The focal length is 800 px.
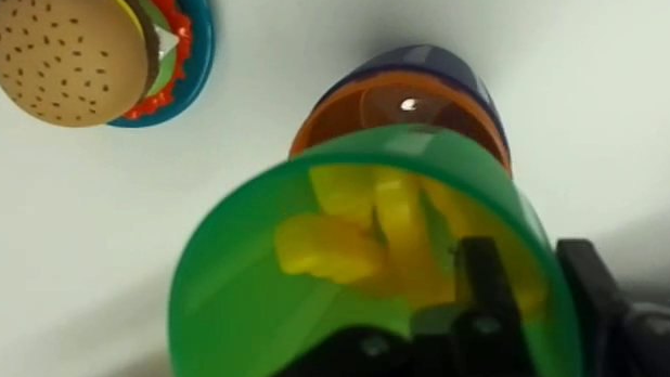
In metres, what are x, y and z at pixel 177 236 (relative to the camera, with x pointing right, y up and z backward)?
(-0.082, -0.025, -0.419)

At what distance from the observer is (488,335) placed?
0.404 ft

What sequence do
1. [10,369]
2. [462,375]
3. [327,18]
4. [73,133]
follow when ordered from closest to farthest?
[462,375] < [327,18] < [73,133] < [10,369]

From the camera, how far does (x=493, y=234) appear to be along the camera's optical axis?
17.9 centimetres

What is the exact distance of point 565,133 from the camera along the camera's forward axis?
1.153 feet

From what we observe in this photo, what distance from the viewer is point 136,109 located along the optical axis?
0.368m

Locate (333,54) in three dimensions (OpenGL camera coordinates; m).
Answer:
(0.000, 0.060, -0.358)

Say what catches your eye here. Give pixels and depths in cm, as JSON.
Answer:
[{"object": "translucent green plastic cup", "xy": [254, 319], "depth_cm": 18.9}]

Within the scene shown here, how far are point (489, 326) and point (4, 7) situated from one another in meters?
0.259

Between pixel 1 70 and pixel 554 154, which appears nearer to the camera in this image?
pixel 1 70

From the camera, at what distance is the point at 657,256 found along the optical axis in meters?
0.368

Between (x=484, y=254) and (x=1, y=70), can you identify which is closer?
(x=484, y=254)

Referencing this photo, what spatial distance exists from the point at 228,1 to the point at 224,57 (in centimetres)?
2.6

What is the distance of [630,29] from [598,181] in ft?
0.232

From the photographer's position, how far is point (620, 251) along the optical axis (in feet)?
1.217

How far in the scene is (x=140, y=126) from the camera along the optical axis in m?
0.382

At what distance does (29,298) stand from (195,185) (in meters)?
0.133

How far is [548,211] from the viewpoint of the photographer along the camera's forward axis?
1.213 ft
